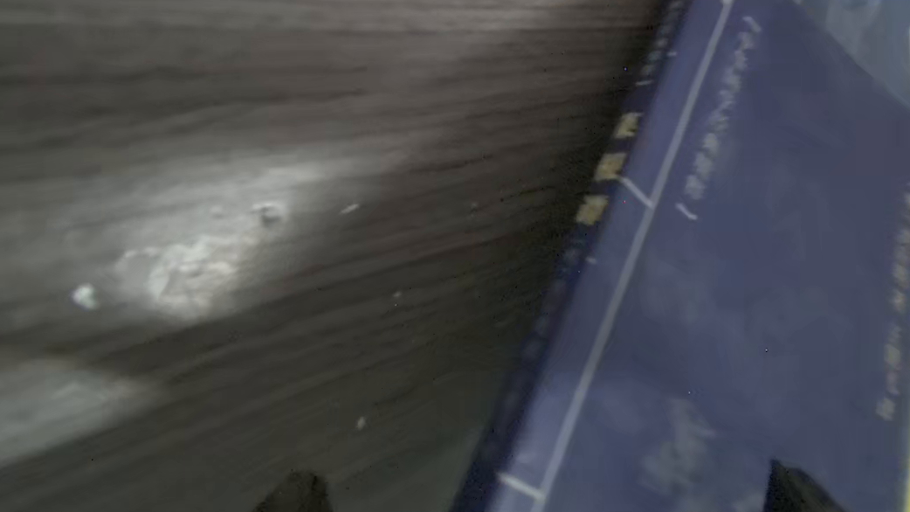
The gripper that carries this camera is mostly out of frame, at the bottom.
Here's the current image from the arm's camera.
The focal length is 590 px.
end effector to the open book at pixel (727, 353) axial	3.1 cm
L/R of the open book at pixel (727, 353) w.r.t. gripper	right
